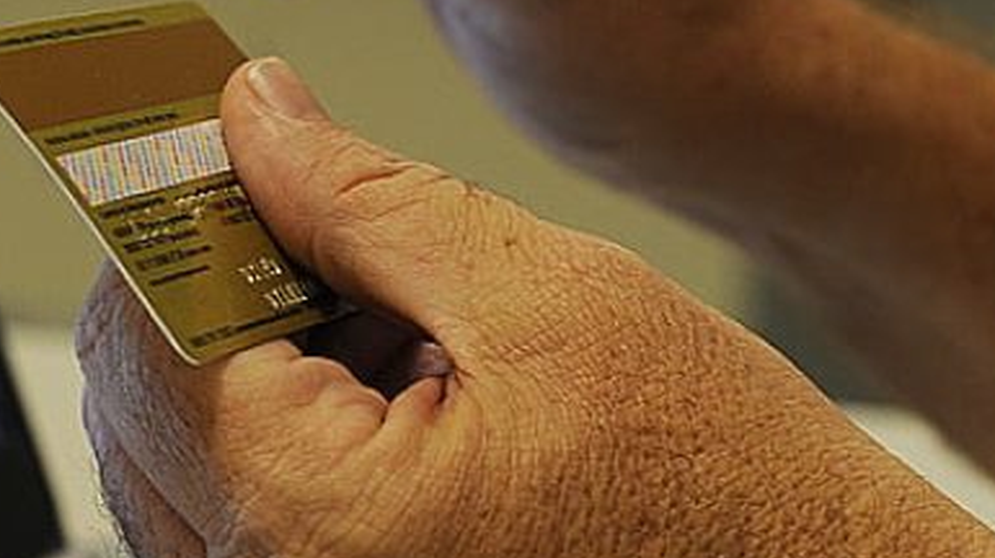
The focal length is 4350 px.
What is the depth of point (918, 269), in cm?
90.2
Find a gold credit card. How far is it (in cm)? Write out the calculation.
Position in the image: (153, 164)
Edge pixels: (50, 19), (272, 334)
Size in pixels = √((272 - 50)² + (334 - 19)²) = 385 px
Physical size ≈ 5.2 cm
Distance = focal length × physical size / size in pixels = 4350 × 5.2 / 385 = 58.8 cm
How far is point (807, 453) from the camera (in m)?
0.58
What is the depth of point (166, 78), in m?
0.60
